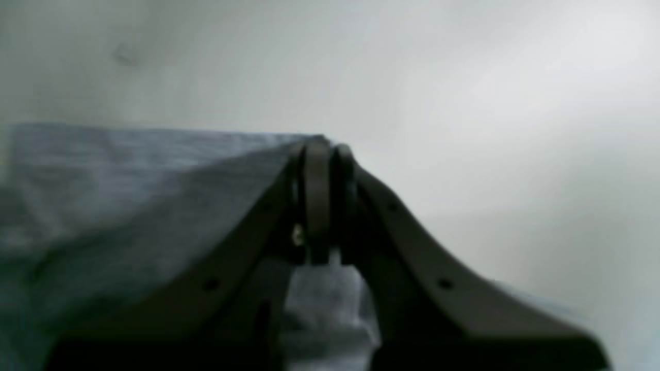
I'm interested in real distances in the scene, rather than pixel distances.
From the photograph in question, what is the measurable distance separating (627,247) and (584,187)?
0.062 meters

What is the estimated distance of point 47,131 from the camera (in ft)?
0.418

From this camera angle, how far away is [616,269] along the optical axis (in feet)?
0.629

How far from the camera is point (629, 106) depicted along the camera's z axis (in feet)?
0.528

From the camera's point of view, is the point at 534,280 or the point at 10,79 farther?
the point at 534,280

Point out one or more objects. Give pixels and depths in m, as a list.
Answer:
- T-shirt (128,181): 0.125 m

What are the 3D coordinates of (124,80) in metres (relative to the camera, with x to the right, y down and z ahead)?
(-0.097, -0.049, 0.131)

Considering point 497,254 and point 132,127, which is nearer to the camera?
point 132,127

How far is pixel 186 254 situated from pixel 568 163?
0.217m

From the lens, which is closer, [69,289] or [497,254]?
[69,289]

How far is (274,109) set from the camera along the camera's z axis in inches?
5.57

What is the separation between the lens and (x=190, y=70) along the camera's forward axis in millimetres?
133

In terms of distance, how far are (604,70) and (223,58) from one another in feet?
0.665

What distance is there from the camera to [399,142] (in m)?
0.153

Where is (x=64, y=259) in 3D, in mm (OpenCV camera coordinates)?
(-121, 33, 126)

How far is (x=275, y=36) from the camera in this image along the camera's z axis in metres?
0.133

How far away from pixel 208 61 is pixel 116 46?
0.040m

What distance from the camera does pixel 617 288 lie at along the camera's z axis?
196mm
